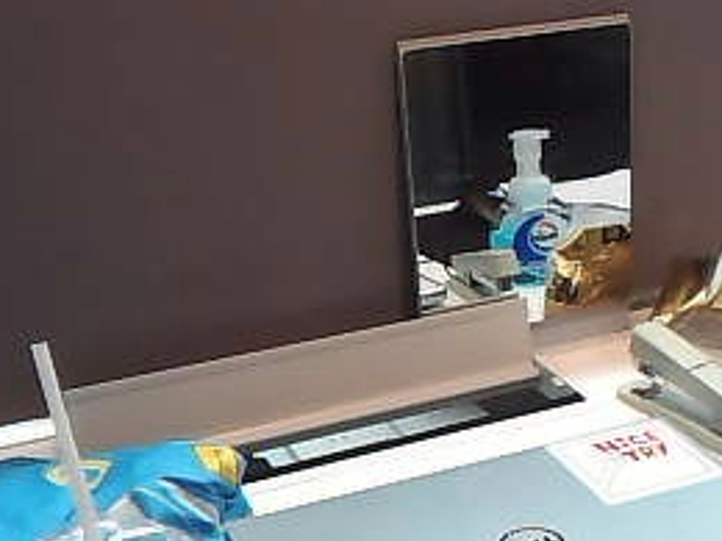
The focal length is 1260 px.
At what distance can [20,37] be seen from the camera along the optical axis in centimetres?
88.0

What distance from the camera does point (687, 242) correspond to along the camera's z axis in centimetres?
114.4

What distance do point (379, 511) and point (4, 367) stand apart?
32.7cm

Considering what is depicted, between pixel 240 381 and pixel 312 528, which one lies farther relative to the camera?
pixel 240 381

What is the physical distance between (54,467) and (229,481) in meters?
0.13

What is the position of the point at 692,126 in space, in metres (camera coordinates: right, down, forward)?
(0.289, -0.126, 1.101)

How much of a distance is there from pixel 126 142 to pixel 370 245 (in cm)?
20.9

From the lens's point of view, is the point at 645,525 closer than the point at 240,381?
Yes

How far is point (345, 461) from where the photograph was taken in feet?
2.97

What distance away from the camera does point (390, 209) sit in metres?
1.02

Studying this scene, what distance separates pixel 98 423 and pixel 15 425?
0.241 feet

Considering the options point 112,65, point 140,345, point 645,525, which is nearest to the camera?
point 645,525

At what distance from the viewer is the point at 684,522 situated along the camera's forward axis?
2.472 ft

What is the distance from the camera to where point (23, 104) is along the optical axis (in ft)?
2.94

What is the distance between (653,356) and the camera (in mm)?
975

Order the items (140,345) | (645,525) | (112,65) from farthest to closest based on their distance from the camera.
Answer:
(140,345)
(112,65)
(645,525)

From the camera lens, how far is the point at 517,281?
108.7 centimetres

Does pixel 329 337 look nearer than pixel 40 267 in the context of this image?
No

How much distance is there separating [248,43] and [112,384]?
0.27 m

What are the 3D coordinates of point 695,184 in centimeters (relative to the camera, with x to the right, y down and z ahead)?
(30.0, -7.8, 112.4)

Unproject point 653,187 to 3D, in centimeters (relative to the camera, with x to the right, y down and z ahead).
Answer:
(25.8, -7.4, 110.8)

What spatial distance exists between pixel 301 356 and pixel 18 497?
9.74 inches

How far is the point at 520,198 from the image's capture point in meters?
1.06
